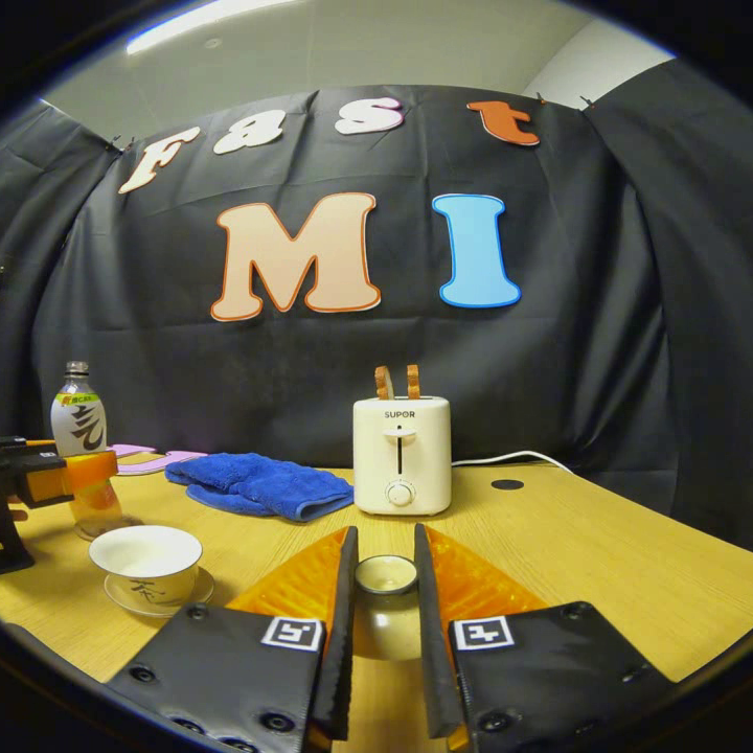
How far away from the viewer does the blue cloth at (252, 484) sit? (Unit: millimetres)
Roughly 456 millimetres.
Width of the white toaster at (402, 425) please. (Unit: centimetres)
Roughly 12.3 centimetres.
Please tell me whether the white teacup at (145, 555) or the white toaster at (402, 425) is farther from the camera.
The white toaster.
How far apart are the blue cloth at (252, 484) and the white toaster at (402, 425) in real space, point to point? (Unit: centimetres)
Roughly 25.7 centimetres.
